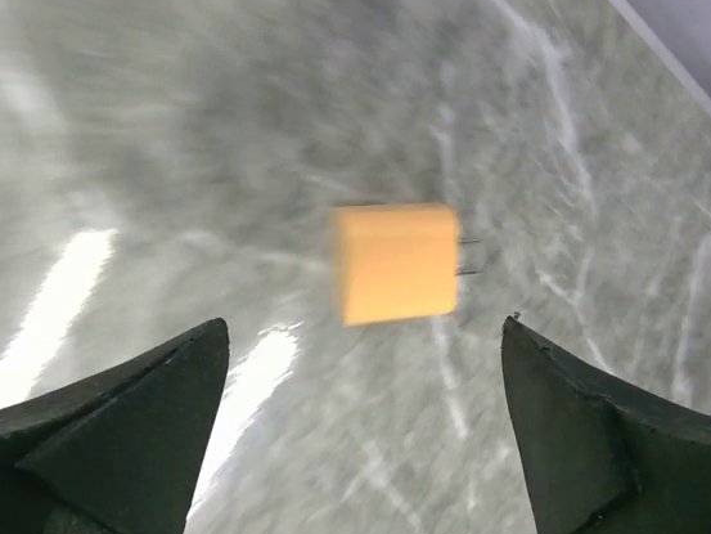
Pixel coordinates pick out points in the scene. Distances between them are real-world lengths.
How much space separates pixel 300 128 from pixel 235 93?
0.082 feet

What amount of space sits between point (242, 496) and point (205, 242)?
0.114 m

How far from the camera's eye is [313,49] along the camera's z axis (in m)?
0.180

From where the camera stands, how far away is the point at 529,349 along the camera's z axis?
0.386 ft

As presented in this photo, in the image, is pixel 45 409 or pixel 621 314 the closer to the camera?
pixel 45 409

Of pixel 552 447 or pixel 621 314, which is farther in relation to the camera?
pixel 621 314

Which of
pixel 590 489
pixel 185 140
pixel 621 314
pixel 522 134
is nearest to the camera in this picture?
pixel 590 489

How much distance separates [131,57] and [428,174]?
11.3cm

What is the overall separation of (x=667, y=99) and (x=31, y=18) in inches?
9.75

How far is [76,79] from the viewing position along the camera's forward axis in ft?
0.547

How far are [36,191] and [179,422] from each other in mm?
106

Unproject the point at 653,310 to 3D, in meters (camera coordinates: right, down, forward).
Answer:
(0.153, 0.022, 0.250)

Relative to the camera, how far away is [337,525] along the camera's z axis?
0.238 meters

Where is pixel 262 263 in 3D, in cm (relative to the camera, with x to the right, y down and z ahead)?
(-3.5, -0.1, 19.7)

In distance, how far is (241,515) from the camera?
0.224 metres

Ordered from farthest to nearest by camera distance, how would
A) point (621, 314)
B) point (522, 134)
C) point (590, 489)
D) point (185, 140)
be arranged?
1. point (621, 314)
2. point (522, 134)
3. point (185, 140)
4. point (590, 489)

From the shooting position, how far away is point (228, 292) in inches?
7.74

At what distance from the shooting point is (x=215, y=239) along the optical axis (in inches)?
7.49

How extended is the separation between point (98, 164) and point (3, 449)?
0.429 ft

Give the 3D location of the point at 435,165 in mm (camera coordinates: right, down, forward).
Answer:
(32, -41, 202)

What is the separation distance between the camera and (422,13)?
0.610 feet

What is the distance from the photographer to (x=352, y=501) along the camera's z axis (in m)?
0.237
